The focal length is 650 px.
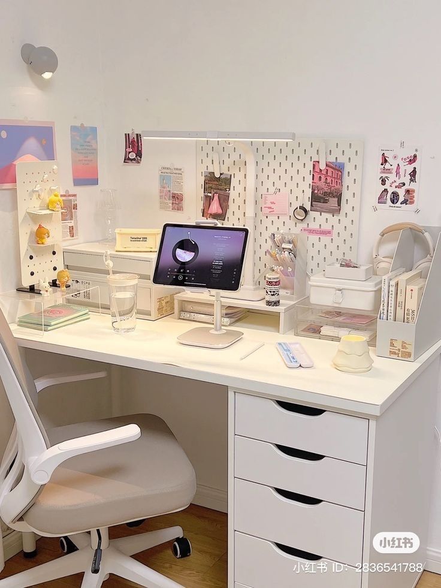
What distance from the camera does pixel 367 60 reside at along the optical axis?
7.07 ft

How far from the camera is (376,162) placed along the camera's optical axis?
7.22 ft

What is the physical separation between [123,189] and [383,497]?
5.36 ft

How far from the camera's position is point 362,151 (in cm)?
221

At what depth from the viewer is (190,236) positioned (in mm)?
2086

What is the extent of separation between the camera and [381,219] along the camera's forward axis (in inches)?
87.5

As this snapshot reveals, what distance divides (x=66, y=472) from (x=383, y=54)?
64.3 inches

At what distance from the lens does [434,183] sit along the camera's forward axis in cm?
211

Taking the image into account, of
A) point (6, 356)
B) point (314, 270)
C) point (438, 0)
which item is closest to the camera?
point (6, 356)

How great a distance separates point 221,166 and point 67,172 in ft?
1.97

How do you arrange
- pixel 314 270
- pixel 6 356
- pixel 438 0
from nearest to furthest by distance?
pixel 6 356
pixel 438 0
pixel 314 270

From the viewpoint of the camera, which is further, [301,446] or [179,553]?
[179,553]

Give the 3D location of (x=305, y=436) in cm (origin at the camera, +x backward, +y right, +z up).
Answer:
(-169, 22, -37)

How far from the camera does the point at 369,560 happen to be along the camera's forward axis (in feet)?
5.50

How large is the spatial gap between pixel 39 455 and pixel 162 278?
68cm

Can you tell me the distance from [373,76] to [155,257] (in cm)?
96

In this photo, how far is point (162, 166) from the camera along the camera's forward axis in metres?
2.63

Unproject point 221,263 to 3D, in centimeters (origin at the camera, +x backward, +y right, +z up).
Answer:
(-203, 0, 9)

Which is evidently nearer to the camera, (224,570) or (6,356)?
(6,356)

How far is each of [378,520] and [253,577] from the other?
408 mm

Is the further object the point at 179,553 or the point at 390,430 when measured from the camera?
the point at 179,553

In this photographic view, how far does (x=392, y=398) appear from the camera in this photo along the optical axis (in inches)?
64.6

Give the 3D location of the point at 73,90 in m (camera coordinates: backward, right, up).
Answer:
(-2.53, -0.57, 0.79)
